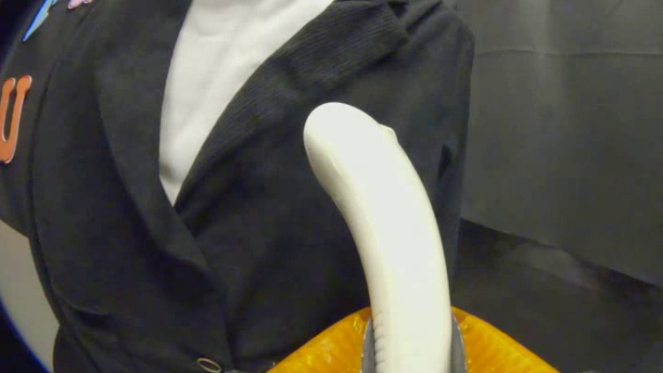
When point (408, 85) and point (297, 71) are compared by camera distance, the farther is point (408, 85).
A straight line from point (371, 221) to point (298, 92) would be 0.104 m long.
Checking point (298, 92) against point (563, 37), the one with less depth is point (298, 92).
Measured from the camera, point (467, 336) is 0.096 m away.
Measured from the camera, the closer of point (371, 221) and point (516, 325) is point (371, 221).
